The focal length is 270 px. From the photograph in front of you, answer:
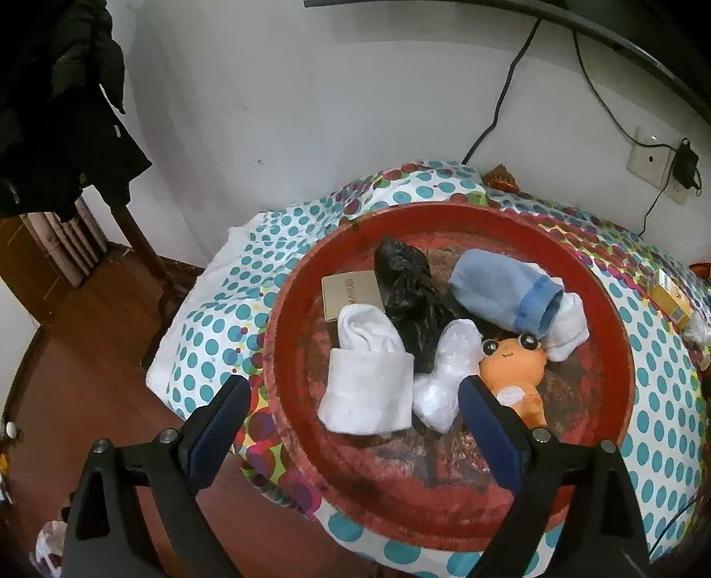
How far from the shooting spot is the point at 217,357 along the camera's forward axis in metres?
0.360

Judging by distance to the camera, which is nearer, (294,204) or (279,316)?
(279,316)

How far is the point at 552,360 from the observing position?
0.599 ft

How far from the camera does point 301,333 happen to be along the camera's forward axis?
0.237m

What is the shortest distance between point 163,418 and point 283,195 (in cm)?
90.6

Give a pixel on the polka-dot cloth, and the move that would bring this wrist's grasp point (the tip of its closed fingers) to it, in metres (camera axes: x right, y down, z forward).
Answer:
(213, 319), offset (-0.220, -0.006, 0.258)

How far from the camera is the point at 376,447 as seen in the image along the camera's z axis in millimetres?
174

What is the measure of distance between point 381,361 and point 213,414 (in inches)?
3.94

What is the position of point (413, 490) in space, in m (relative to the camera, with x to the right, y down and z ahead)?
(0.040, 0.128, 0.152)

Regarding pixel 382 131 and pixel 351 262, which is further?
pixel 382 131

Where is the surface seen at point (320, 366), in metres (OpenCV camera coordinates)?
(-0.028, 0.053, 0.219)

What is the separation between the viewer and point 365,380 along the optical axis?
0.151 metres

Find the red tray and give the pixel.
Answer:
(590, 284)

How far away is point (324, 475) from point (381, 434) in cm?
5.7

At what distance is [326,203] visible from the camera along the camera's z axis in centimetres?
55.0

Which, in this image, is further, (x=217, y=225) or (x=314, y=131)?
(x=217, y=225)

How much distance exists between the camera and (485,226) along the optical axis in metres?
0.290

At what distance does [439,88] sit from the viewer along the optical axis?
0.313 meters

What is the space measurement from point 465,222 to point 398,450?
0.840 ft
